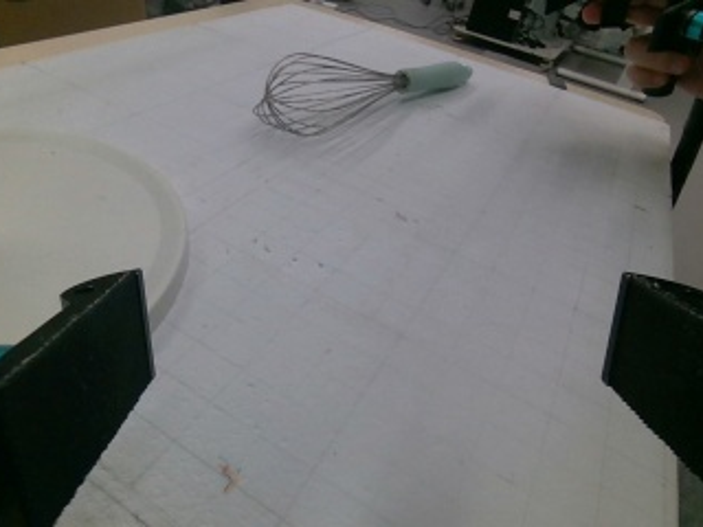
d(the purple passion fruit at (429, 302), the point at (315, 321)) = Not in this picture.
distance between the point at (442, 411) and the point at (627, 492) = 0.073 meters.
